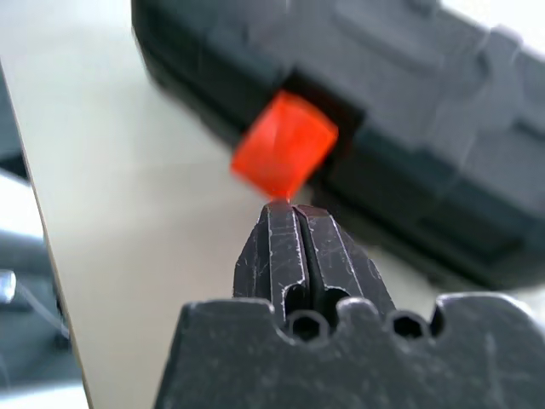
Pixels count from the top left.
Does the latch at (283,145) lie beyond 6.6cm of the camera? Answer yes or no.
yes
Is it point (129,158) or point (340,364) that's farther from the camera?
point (129,158)
